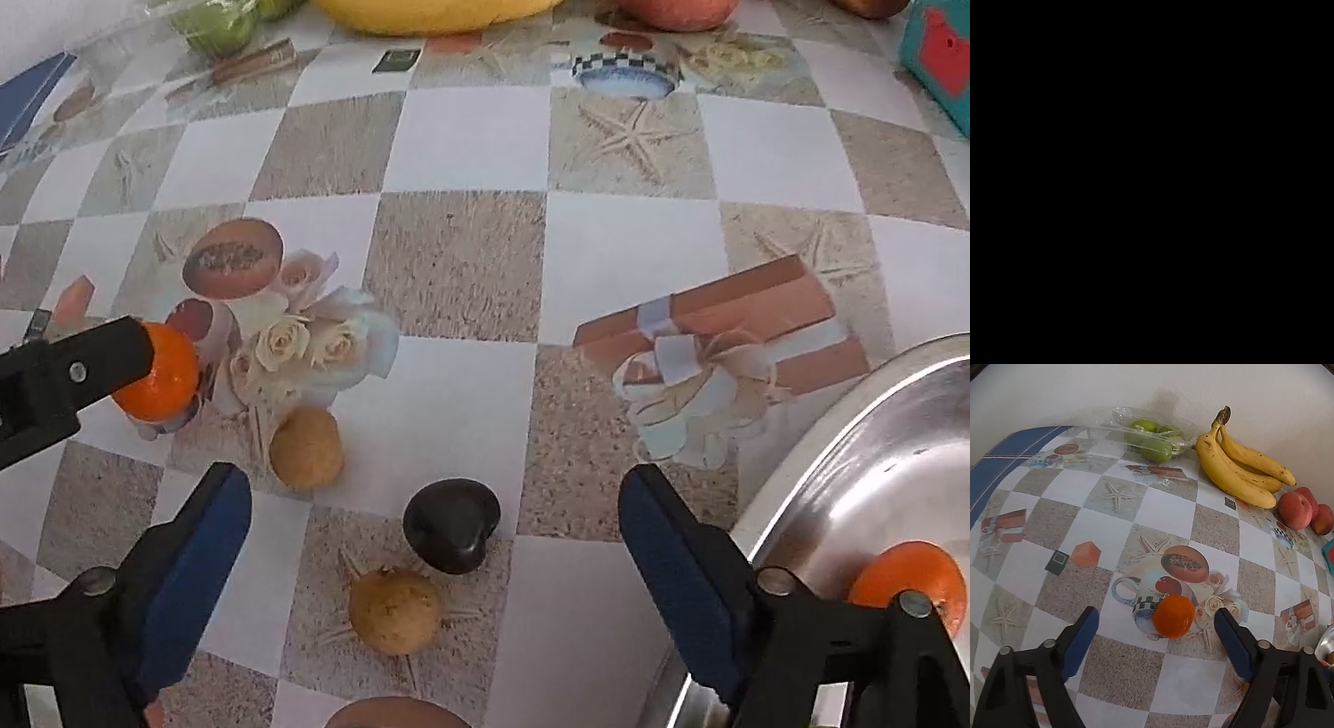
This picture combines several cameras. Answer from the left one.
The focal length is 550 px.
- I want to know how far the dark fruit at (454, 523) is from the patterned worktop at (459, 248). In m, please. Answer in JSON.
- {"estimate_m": 0.100}
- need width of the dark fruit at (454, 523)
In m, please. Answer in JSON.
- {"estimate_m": 0.024}
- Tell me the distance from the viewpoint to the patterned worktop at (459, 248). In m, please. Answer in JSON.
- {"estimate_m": 0.197}
